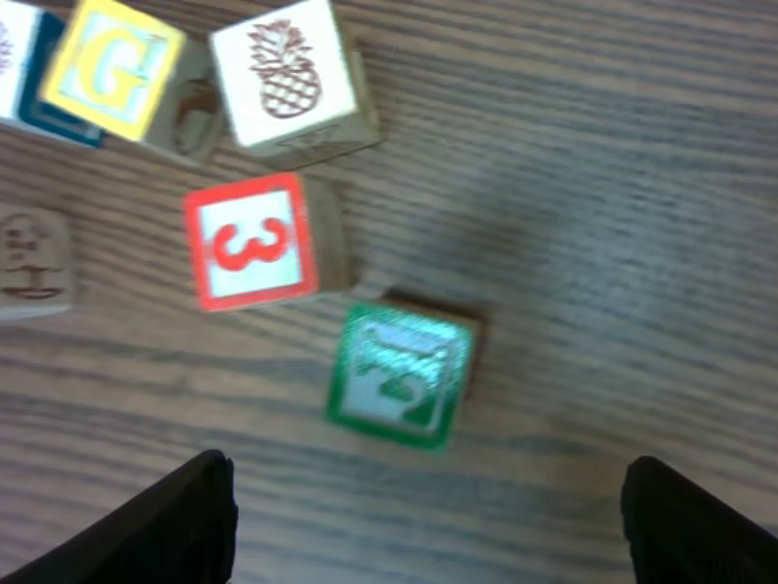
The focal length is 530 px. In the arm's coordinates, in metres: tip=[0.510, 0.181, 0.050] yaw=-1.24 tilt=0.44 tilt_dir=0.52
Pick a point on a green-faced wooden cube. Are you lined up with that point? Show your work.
Green-faced wooden cube: at (407, 347)
Going straight down, the gripper lands at: (450, 444)
Error right in the picture ≈ -0.009 m
Error up in the picture ≈ 0.022 m
Picture right, in the arm's axes = (cos(yaw), sin(yaw)) = (cos(-1.24), sin(-1.24)) = (0.325, -0.946)
Picture up, in the arm's axes = (-sin(yaw), cos(yaw)) = (0.946, 0.325)
Move = error right × picture right + error up × picture up = -0.009 × (0.325, -0.946) + 0.022 × (0.946, 0.325) = (0.018, 0.016) m
Goal = tip + move = (0.510, 0.181) + (0.018, 0.016) = (0.528, 0.197) m
Distance to move = √(0.018² + 0.016²) = 0.024 m
Lined up (within 0.02 m)? 0.024 ≥ 0.02, so no
